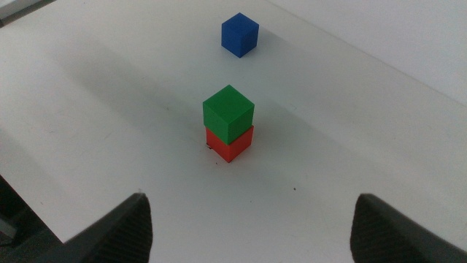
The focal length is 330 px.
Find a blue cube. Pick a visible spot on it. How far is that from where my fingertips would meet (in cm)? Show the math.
Where the fingertips would meet: at (252, 218), depth ≈ 11.9 cm
Blue cube: at (240, 33), depth ≈ 57.8 cm
Forward = object depth − fingertip depth = 57.8 − 11.9 = 45.9 cm
Right of the fingertips ≈ 0.5 cm
Down from the fingertips ≈ -20.1 cm
Total distance = √(forward² + right² + down²) = √(45.9² + 0.5² + (-20.1)²) = 50.1 cm
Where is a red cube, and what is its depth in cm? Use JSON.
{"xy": [232, 150], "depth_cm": 48.2}
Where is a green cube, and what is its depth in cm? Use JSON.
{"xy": [228, 112], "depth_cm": 42.7}
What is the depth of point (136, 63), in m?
0.60
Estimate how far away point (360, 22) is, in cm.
61.2
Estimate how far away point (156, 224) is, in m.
0.44
